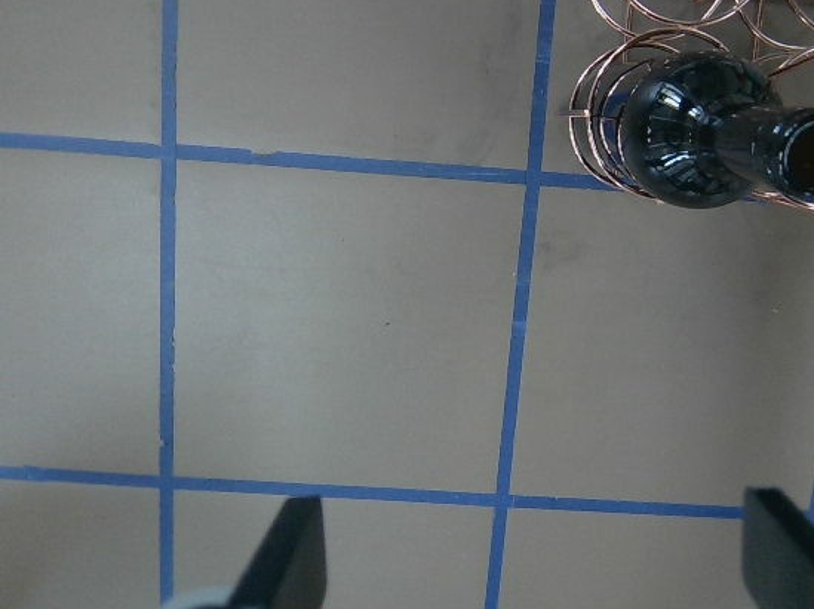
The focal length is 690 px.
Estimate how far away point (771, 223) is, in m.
0.480
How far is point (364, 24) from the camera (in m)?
0.447
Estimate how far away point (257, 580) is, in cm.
11.2
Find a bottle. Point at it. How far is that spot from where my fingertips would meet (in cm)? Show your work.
Where the fingertips would meet: pixel (528, 504), depth ≈ 16.0 cm
Bottle: pixel (709, 135), depth ≈ 27.7 cm
Forward = object depth - fingertip depth = 27.7 - 16.0 = 11.7 cm
Right of the fingertips ≈ 8.1 cm
Down from the fingertips ≈ -10.6 cm
Distance = √(forward² + right² + down²) = √(11.7² + 8.1² + (-10.6)²) = 17.7 cm
